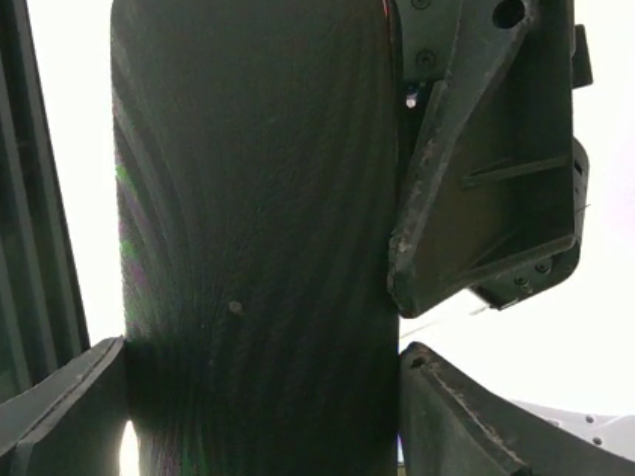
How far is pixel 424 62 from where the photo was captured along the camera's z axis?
0.567ft

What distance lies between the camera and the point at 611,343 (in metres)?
0.765

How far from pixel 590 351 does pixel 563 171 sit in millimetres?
669

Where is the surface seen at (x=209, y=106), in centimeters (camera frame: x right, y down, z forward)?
(-2.1, -2.5, 12.4)

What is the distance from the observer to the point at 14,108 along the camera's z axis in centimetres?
338.3

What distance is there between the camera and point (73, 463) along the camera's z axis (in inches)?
3.76

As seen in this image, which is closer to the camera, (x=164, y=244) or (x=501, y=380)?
(x=164, y=244)

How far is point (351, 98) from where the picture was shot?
0.131 meters

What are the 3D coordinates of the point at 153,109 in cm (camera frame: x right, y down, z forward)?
(-3.2, -2.5, 12.6)

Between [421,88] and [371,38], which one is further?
[421,88]

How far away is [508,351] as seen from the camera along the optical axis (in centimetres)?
81.3

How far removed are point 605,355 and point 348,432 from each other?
2.378 ft

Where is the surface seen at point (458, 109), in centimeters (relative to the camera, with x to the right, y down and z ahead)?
(3.3, -3.0, 15.7)

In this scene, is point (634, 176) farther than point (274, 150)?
Yes

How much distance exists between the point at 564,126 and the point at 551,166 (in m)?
0.011

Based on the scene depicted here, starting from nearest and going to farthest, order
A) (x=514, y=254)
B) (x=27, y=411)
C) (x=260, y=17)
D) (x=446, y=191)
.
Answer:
(x=27, y=411), (x=260, y=17), (x=446, y=191), (x=514, y=254)

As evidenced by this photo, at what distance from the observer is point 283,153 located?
0.126 metres

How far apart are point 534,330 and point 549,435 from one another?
2.441 feet

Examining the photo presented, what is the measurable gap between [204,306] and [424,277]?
0.157 ft

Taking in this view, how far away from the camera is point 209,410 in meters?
0.128

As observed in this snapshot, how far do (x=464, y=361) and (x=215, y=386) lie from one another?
2.465 ft

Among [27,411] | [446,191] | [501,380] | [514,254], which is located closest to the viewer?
[27,411]

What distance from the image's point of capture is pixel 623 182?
0.694m
